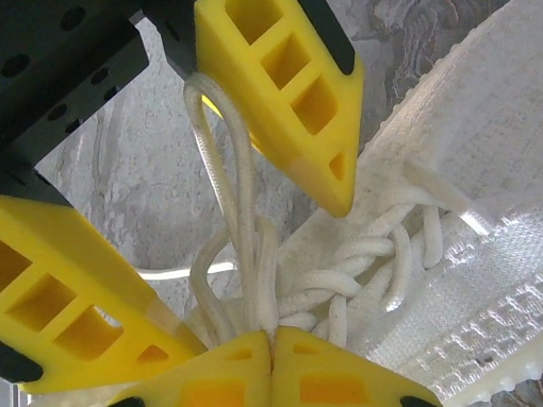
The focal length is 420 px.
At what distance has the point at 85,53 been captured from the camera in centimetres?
10.8

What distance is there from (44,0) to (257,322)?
8.2cm

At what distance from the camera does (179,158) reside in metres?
0.24

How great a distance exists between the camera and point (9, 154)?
4.37 inches

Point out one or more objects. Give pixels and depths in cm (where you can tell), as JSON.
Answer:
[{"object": "thin white cord laces", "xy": [362, 264]}, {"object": "small cream-white woven sneaker", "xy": [522, 120], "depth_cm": 12.9}]

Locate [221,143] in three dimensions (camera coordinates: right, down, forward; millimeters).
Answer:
(-27, -32, 222)

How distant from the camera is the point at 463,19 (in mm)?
171

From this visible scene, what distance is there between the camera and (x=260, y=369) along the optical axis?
0.239 ft

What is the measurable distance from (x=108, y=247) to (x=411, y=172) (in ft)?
0.30

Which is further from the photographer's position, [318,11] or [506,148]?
[506,148]

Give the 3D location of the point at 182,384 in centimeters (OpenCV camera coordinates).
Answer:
(-1.5, 3.0, 7.0)

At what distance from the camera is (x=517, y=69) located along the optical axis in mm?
131

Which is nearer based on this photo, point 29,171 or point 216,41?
point 216,41

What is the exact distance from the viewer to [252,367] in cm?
7.4

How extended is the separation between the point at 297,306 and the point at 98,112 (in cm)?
23.6

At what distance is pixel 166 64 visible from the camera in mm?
262

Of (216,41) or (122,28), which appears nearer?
(216,41)
